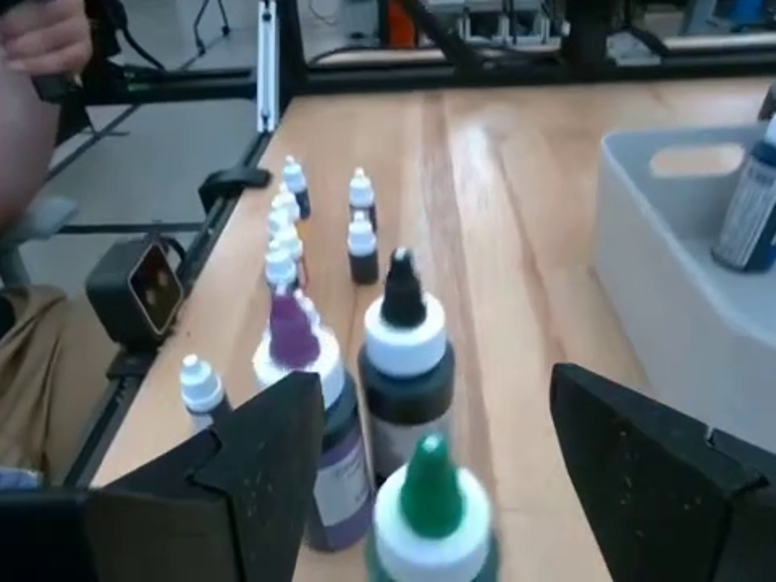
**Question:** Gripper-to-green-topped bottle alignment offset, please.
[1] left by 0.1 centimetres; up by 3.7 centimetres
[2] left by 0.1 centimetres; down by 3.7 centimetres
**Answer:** 2

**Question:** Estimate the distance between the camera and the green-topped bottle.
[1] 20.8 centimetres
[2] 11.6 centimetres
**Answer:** 2

